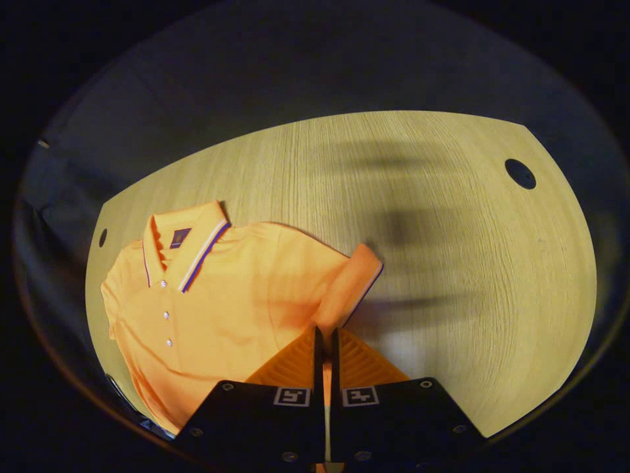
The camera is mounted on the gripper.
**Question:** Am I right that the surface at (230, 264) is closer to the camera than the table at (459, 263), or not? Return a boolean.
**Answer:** false

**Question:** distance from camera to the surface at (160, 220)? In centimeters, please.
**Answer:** 25.4 centimeters

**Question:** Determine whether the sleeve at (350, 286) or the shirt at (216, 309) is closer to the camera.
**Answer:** the sleeve

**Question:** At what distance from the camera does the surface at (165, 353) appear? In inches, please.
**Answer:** 7.0 inches

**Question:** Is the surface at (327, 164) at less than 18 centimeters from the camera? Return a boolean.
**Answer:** false

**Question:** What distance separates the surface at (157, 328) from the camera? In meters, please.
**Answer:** 0.194 meters

